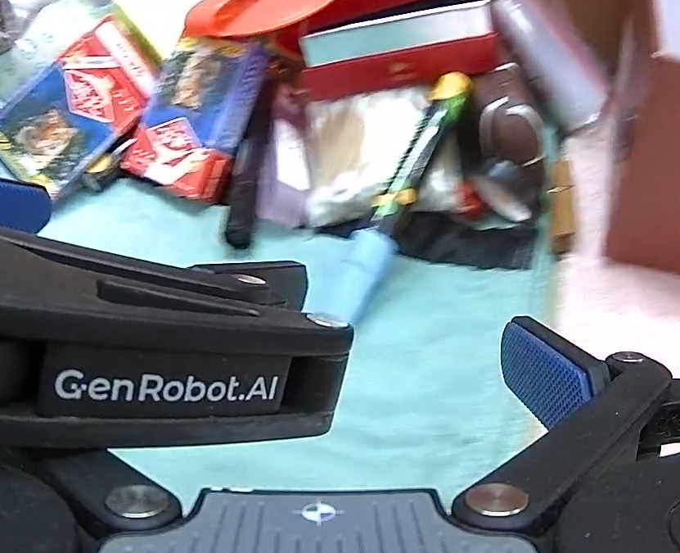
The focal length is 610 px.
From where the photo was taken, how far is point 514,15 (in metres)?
0.323

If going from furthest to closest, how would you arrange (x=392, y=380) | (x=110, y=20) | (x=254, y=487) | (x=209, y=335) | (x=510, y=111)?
(x=110, y=20), (x=510, y=111), (x=392, y=380), (x=254, y=487), (x=209, y=335)

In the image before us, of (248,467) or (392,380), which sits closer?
(248,467)

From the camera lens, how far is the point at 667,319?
0.239m

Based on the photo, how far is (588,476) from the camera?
6.8 centimetres

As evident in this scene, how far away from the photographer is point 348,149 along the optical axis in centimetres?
29.5

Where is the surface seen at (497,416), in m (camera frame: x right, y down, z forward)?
(0.057, 0.052, 0.214)

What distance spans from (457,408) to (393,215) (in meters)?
0.088

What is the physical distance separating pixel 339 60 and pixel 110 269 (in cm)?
22.6

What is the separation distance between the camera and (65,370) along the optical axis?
0.228ft

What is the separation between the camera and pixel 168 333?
78mm

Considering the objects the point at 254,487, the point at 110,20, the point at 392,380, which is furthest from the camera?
the point at 110,20

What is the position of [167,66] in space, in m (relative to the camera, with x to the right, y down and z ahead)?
(-0.098, -0.117, 0.320)

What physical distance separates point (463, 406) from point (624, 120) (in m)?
0.165

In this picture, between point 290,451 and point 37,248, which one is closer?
point 37,248

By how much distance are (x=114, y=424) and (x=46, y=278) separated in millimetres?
22

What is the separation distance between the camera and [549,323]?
9.71 inches

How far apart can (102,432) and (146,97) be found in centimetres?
29.1

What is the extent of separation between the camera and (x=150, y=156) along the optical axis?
316 mm

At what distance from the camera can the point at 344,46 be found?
288 millimetres

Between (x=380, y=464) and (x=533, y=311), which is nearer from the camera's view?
(x=380, y=464)

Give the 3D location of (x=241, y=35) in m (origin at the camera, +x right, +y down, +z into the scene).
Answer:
(-0.048, -0.117, 0.280)
